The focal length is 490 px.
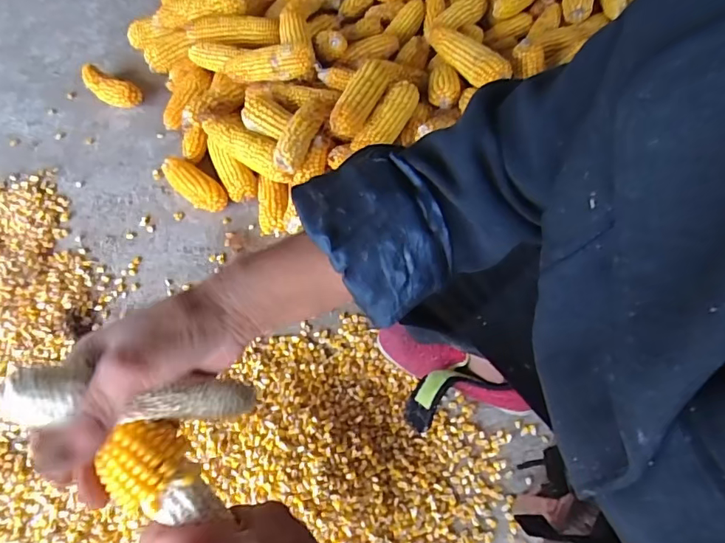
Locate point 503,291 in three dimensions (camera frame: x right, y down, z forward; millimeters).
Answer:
(116, 17, 404)

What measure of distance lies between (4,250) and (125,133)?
28.0 cm

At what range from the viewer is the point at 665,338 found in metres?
0.18

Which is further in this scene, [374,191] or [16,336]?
[16,336]

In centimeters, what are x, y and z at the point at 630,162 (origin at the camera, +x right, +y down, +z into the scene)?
(10.6, -4.3, 19.5)

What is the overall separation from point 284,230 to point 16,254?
0.42m

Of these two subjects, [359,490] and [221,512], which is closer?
[221,512]

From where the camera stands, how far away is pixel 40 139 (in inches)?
34.43

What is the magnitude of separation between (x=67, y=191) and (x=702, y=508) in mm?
930

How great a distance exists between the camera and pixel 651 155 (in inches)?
7.44

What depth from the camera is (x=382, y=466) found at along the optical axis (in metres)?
0.64

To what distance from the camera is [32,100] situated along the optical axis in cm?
90.9

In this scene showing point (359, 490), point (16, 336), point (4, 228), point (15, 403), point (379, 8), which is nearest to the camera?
point (15, 403)

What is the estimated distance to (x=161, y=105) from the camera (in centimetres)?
92.2

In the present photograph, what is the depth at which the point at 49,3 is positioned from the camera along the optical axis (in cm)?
99.3

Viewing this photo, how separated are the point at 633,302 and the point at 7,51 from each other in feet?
3.88

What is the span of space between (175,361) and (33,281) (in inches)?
25.19

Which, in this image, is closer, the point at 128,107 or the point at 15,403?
the point at 15,403

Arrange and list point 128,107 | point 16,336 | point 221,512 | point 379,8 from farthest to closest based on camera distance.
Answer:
point 379,8 → point 128,107 → point 16,336 → point 221,512

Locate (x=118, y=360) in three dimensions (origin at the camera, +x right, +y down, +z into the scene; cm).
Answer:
(-12.4, 4.5, 24.9)

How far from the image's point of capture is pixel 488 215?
12.03 inches

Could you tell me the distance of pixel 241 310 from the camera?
0.29 meters

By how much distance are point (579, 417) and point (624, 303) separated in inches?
3.03
